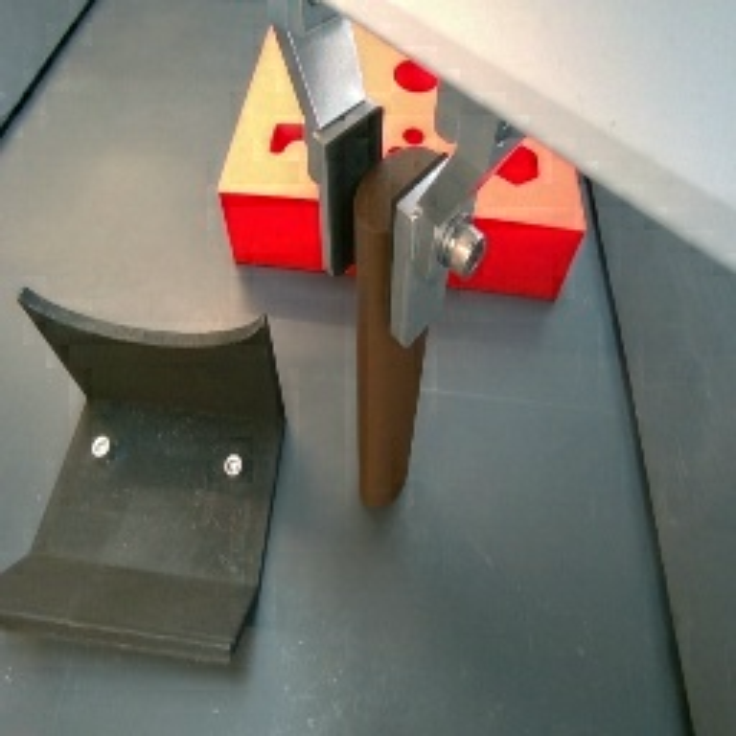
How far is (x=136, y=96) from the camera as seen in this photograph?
402 mm

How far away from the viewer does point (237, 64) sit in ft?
1.393

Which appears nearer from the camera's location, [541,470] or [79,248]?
[541,470]

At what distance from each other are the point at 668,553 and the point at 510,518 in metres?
0.079

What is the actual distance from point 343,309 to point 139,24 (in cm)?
35.1

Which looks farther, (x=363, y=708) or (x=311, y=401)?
(x=311, y=401)

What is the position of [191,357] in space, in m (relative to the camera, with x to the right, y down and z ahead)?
(-0.084, -0.004, 0.223)

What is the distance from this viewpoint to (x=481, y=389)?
0.278 metres

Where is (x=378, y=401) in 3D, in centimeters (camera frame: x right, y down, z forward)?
(0.8, 1.1, 19.1)

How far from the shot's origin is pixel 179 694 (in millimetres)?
207

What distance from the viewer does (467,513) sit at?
0.804ft

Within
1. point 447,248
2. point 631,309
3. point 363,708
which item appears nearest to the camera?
point 447,248

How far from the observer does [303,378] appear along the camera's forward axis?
0.917ft

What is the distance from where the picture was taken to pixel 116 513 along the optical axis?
0.770 feet

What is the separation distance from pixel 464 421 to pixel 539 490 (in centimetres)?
5.0

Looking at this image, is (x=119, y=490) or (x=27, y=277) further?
(x=27, y=277)

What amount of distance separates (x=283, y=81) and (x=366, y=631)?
282mm

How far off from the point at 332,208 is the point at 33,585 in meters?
0.191

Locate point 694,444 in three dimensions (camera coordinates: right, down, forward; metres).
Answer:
(0.177, 0.030, 0.236)

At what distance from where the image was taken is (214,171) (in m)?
0.360

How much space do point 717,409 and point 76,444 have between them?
34.8cm

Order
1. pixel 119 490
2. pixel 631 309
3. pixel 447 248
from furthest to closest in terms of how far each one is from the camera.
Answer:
pixel 631 309
pixel 119 490
pixel 447 248

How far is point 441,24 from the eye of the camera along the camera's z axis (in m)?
0.075
